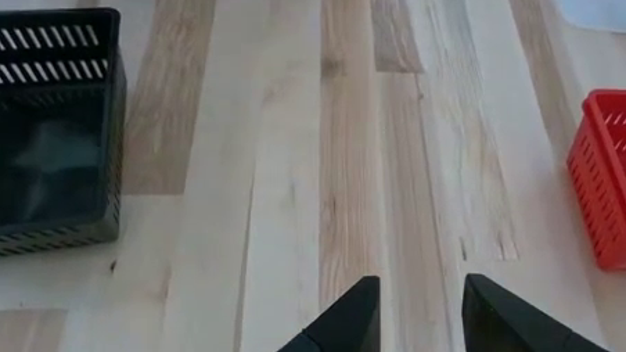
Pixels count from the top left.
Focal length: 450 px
Facing the same way as the lens, would the black basket at <28, 69> be off to your left or right?
Left.

If I poke the black basket at <28, 69> on its left side, will it slide toward the centre of the photo?
Yes.

